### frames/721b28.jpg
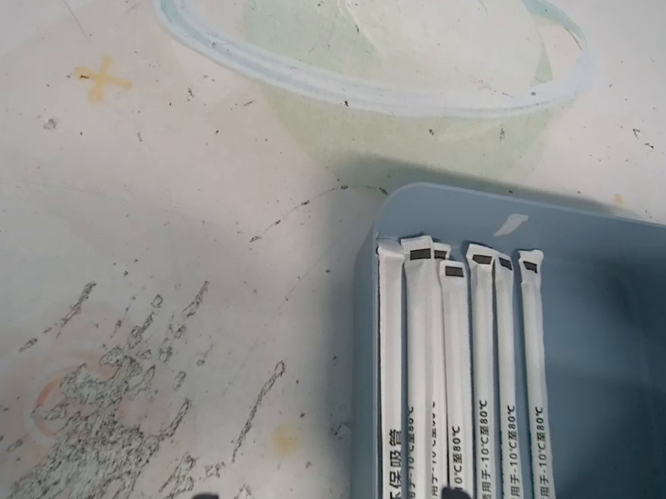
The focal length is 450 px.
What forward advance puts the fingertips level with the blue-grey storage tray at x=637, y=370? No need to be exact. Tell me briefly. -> The blue-grey storage tray at x=637, y=370: 12 centimetres.
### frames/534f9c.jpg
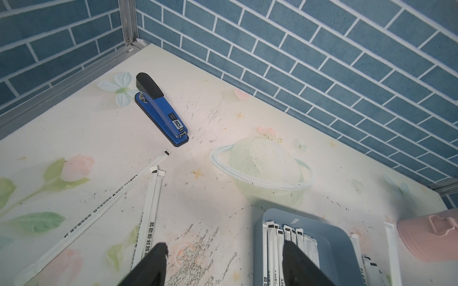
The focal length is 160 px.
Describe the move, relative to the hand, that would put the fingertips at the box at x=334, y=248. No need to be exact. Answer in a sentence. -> Move the gripper 22 centimetres to the right, 21 centimetres down and 14 centimetres forward.
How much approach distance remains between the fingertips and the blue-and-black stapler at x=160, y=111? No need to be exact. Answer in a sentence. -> The blue-and-black stapler at x=160, y=111 is 25 centimetres ahead.
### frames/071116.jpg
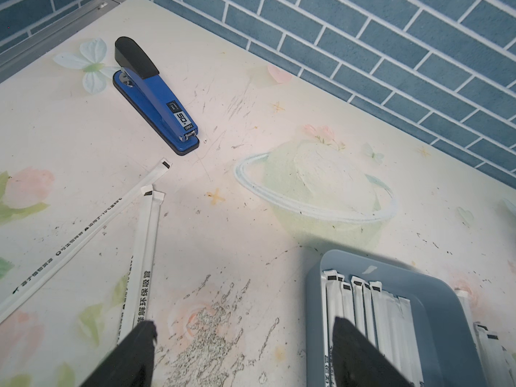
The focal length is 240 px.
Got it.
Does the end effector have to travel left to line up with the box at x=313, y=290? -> No.
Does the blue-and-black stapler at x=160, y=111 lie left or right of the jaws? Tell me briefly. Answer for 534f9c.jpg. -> Hmm, left.
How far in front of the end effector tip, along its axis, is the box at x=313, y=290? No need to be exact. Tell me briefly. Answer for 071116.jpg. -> 12 centimetres or so.
